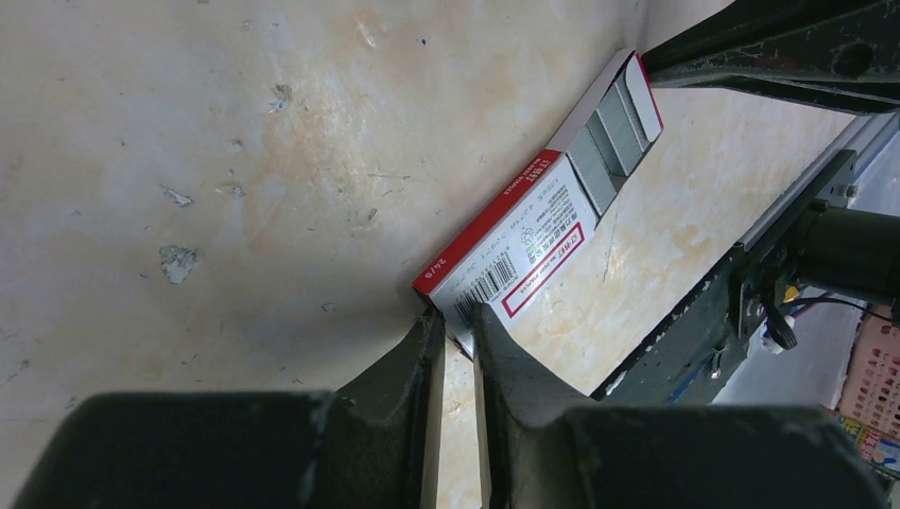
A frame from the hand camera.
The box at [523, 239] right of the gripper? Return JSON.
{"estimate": true}
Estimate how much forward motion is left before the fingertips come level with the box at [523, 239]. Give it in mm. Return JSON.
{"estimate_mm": 21}
